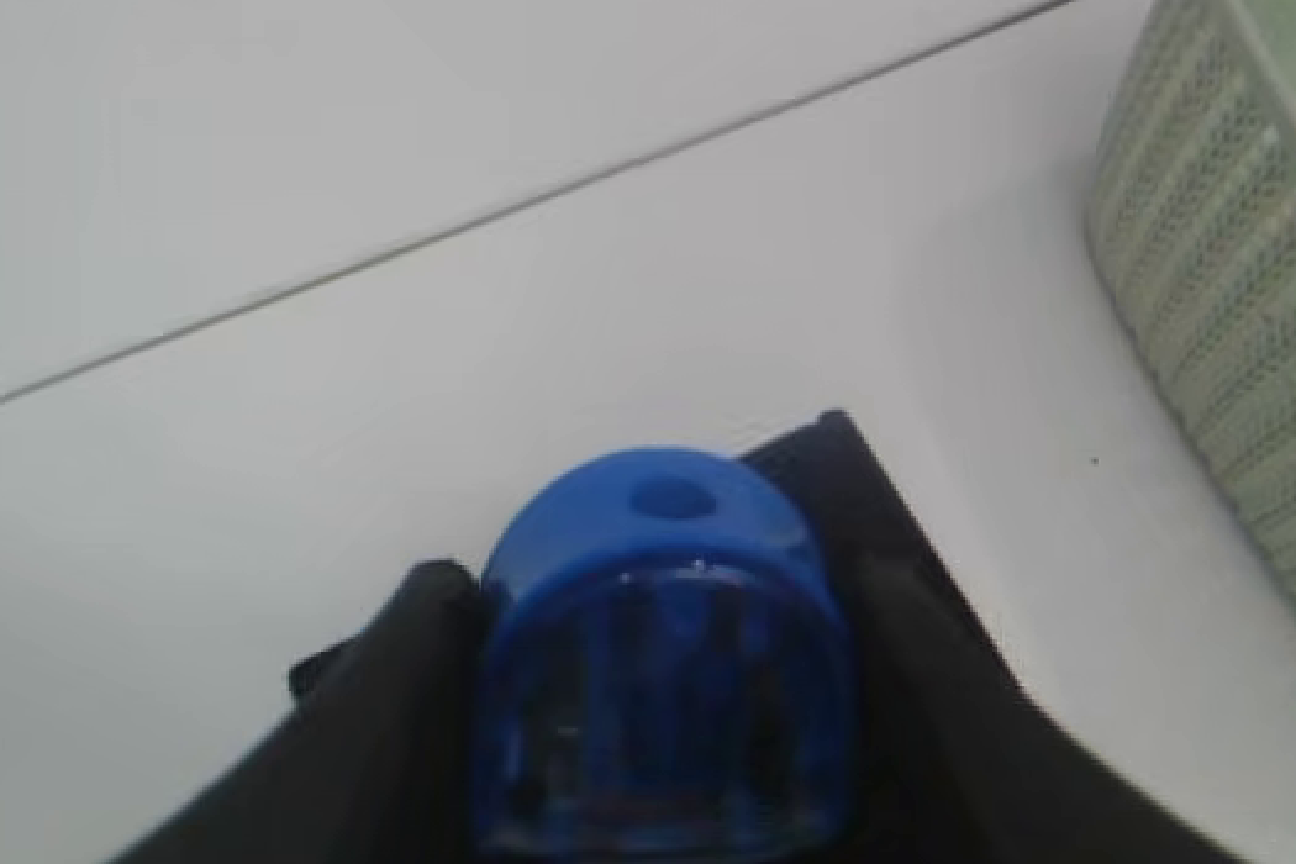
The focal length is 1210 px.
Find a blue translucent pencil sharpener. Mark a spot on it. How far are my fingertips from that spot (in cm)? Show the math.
Where the fingertips would meet: at (660, 655), depth ≈ 12.0 cm
Blue translucent pencil sharpener: at (667, 694), depth ≈ 9.7 cm
Forward = object depth - fingertip depth = 9.7 - 12.0 = -2.3 cm
Right of the fingertips ≈ 0.0 cm
Down from the fingertips ≈ -0.3 cm
Straight-line distance = √(forward² + right² + down²) = √((-2.3)² + 0.0² + (-0.3)²) = 2.3 cm
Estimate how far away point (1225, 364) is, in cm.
23.1
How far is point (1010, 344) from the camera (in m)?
0.26
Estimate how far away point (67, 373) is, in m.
0.25
